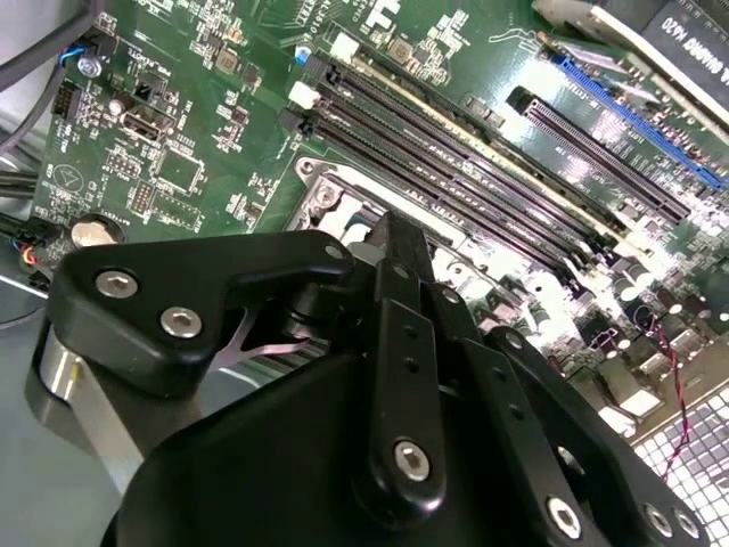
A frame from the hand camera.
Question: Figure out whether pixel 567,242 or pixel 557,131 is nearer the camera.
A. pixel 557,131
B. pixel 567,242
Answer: A.

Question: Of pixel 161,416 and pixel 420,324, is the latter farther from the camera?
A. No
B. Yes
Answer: B.

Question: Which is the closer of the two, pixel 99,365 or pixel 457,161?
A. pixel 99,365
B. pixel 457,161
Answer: A.

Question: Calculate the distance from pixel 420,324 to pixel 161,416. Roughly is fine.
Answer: 2 in

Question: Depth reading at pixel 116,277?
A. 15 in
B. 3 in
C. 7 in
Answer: B.

